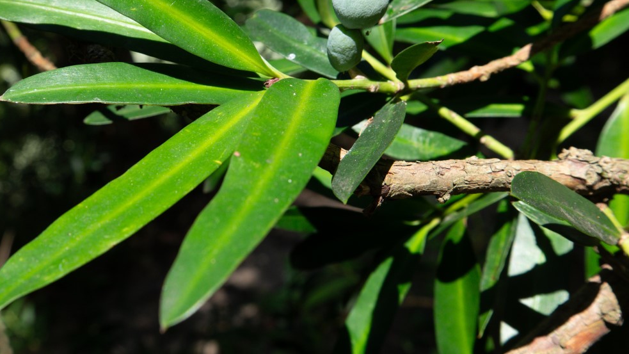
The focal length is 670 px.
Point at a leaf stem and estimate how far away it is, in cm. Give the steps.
Position in the image: (467, 127)
Edge pixels: (413, 93), (514, 157)
Span in pixels = sqrt((514 - 413)^2 + (157 - 93)^2) = 120 px
Real span: about 3.9 cm
Distance = focal length * real span / span in pixels = 670 * 3.9 / 120 = 21.8 cm
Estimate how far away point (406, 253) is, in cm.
24.1
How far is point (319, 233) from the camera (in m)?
0.26
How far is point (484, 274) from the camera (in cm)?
23.2
